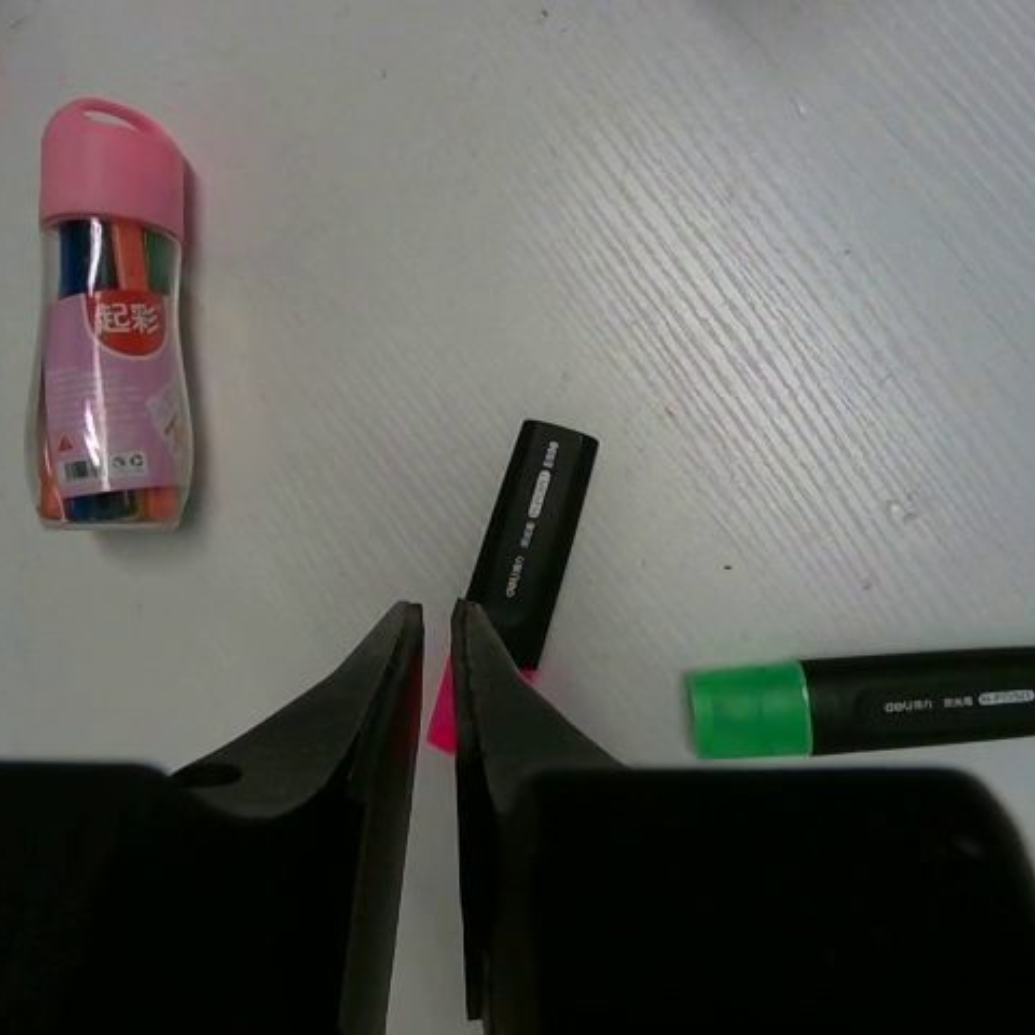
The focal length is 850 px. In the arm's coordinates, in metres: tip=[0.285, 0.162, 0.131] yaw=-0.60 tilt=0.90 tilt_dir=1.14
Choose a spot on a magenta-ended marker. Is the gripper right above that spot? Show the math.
Magenta-ended marker: at (522, 561)
Spot straight below the gripper: (522, 585)
Offset right in the picture ≈ 0.000 m
Offset up in the picture ≈ 0.007 m
Picture right, in the arm's axes = (cos(yaw), sin(yaw)) = (cos(-0.60), sin(-0.60)) = (0.825, -0.565)
Picture up, in the arm's axes = (-sin(yaw), cos(yaw)) = (0.565, 0.825)
Move = offset right · picture right + offset up · picture up = 0.000 · (0.825, -0.565) + 0.007 · (0.565, 0.825) = (0.004, 0.006) m
New position = tip + move = (0.285, 0.162) + (0.004, 0.006) = (0.289, 0.168) m
Distance to move = √(0.004² + 0.006²) = 0.007 m
Lined up (within 0.02 m)? 0.007 < 0.02, so yes
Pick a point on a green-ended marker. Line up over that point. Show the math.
Green-ended marker: at (829, 706)
Spot straight below the gripper: (522, 585)
Offset right in the picture ≈ 0.087 m
Offset up in the picture ≈ -0.032 m
Picture right, in the arm's axes = (cos(yaw), sin(yaw)) = (cos(-0.60), sin(-0.60)) = (0.825, -0.565)
Picture up, in the arm's axes = (-sin(yaw), cos(yaw)) = (0.565, 0.825)
Move = offset right · picture right + offset up · picture up = 0.087 · (0.825, -0.565) + (-0.032) · (0.565, 0.825) = (0.054, -0.076) m
New position = tip + move = (0.285, 0.162) + (0.054, -0.076) = (0.339, 0.086) m
Distance to move = √(0.054² + (-0.076)²) = 0.093 m
Already lined up (within 0.02 m)? 0.093 ≥ 0.02, so no
